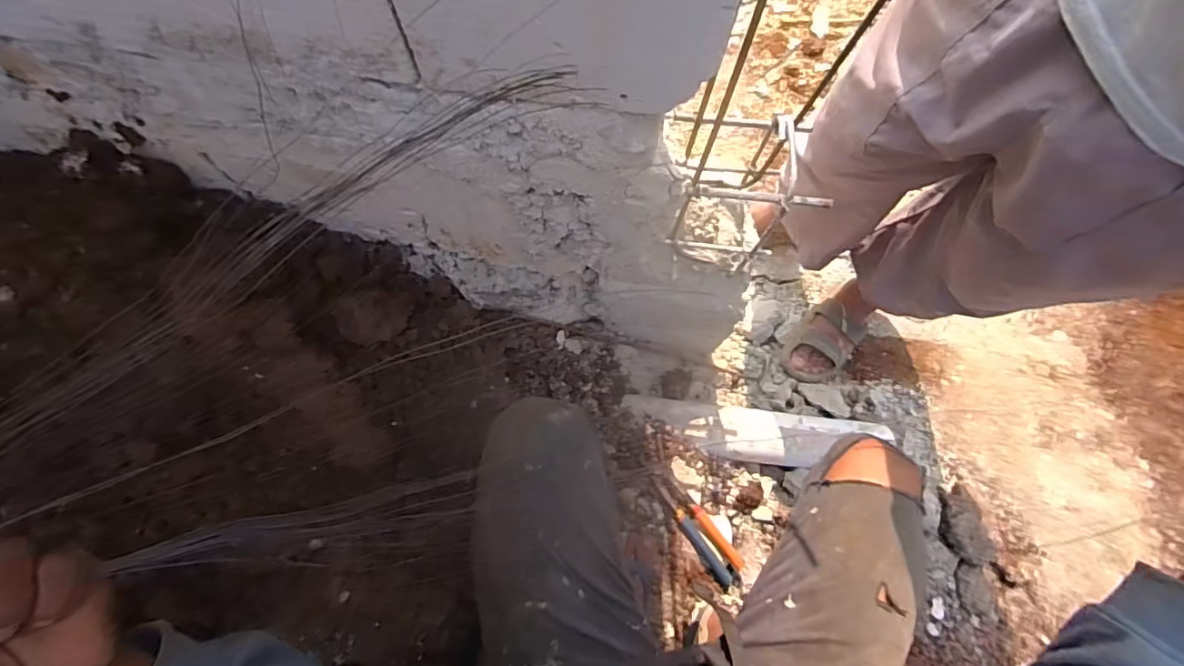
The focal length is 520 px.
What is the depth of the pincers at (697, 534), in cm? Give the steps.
Edges: (656, 473), (738, 584)
Actual size ≈ 21.2 cm
Apparent size = √((738 - 656)² + (584 - 473)²) = 138 px
Distance from the camera = focal length · actual size / apparent size = 520 · 21.2 / 138 = 79.9 cm
